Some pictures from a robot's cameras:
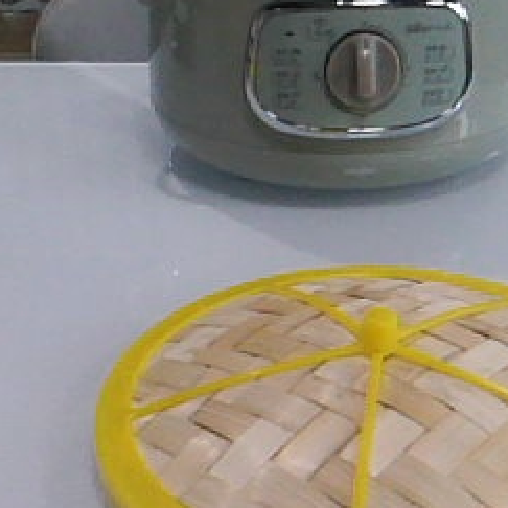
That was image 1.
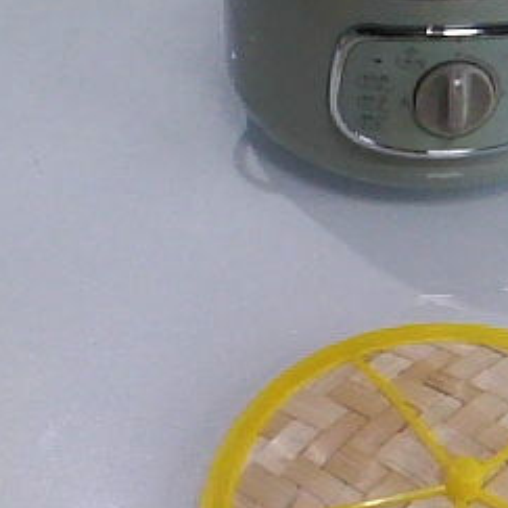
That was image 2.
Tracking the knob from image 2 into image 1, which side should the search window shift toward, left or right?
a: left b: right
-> a
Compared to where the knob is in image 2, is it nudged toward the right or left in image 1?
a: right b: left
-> b
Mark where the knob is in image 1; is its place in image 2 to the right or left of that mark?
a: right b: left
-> a
